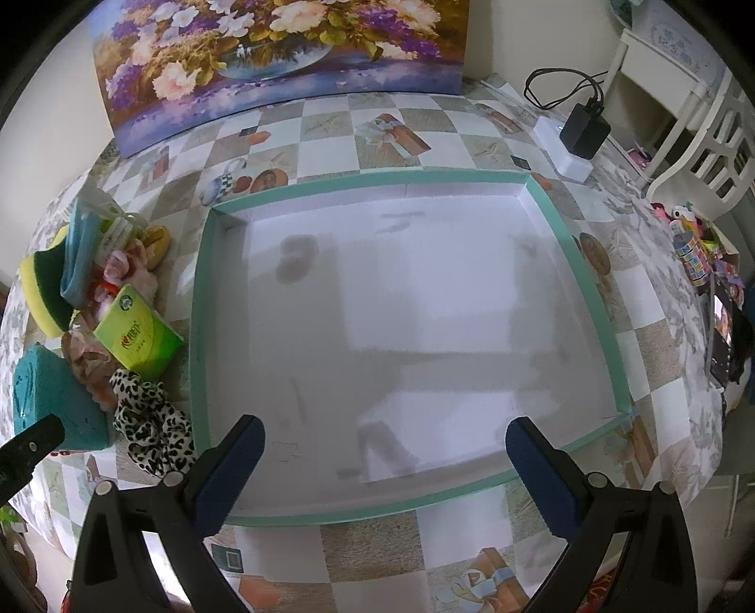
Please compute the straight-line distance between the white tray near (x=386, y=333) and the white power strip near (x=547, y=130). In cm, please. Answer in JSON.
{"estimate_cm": 37.4}
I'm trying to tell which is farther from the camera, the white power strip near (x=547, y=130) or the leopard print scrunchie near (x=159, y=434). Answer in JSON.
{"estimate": "white power strip"}
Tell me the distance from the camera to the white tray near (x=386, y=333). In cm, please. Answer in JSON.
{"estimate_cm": 19.3}
